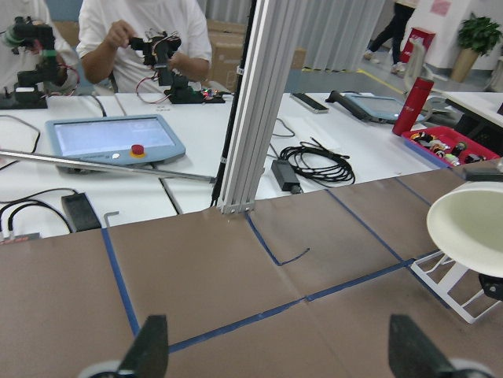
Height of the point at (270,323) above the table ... 0.0 inches
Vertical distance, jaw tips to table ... 12.4 inches
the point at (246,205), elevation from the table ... 0.7 inches
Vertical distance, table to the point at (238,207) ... 0.6 inches
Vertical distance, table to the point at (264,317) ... 0.0 inches
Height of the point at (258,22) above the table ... 13.2 inches
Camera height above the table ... 17.7 inches
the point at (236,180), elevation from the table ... 3.2 inches
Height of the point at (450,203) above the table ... 8.2 inches
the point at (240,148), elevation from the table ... 5.8 inches
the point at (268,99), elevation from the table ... 9.1 inches
